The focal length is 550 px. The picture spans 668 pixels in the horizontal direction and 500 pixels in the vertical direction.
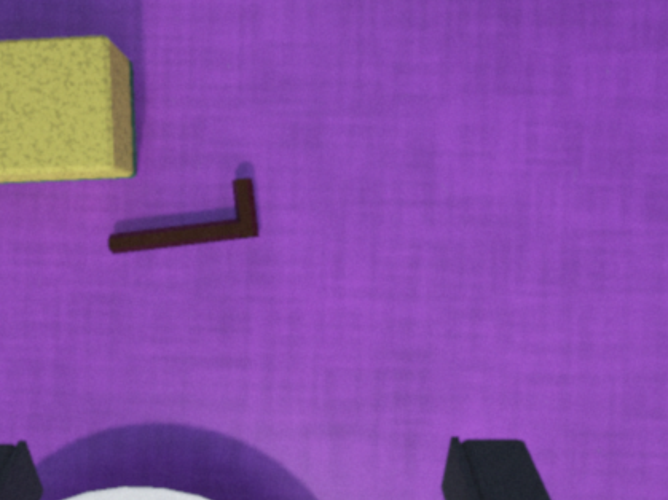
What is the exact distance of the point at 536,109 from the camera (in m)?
0.263

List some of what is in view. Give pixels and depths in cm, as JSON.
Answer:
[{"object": "sponge", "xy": [21, 110], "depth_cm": 21.7}, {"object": "hex key", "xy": [196, 230], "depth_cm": 24.8}]

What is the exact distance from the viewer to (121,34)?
0.252 metres

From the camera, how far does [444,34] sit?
260 millimetres

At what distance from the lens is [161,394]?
258 millimetres

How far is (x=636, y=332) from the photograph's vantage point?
0.881ft

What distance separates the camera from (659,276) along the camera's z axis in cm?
26.8

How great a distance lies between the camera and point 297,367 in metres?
0.261

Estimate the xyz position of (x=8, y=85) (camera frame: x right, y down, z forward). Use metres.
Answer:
(-0.136, -0.069, 0.216)

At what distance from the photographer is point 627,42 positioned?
0.265m

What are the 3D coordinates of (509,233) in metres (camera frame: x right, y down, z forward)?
(0.081, -0.008, 0.264)
